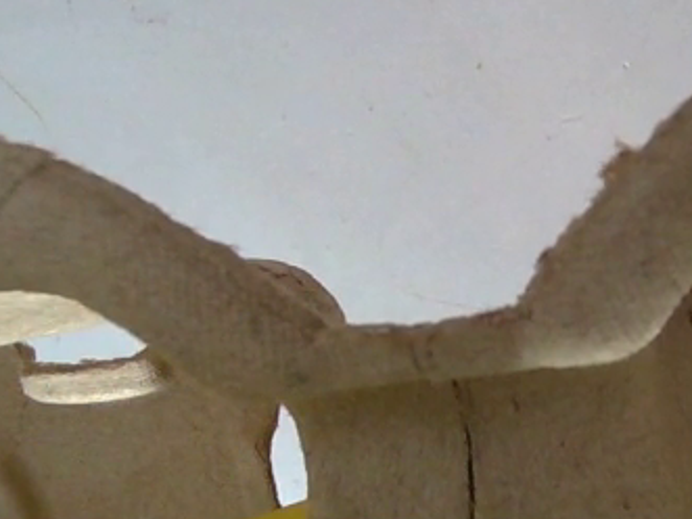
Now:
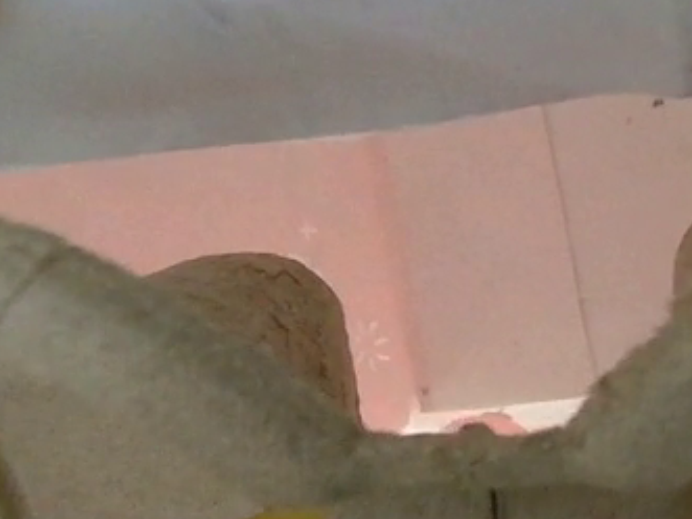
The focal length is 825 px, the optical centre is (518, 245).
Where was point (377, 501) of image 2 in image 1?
moved
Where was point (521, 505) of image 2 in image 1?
moved
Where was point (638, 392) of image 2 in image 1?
moved
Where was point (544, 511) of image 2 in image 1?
moved
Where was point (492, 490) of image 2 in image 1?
moved
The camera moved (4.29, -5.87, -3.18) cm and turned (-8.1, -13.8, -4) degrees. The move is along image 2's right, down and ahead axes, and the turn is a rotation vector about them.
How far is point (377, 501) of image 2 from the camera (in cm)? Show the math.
Same point in image 1: it moved, so can't triangulate
Depth ≈ 6.3 cm
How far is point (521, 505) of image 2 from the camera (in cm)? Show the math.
Same point in image 1: it moved, so can't triangulate
Depth ≈ 6.3 cm
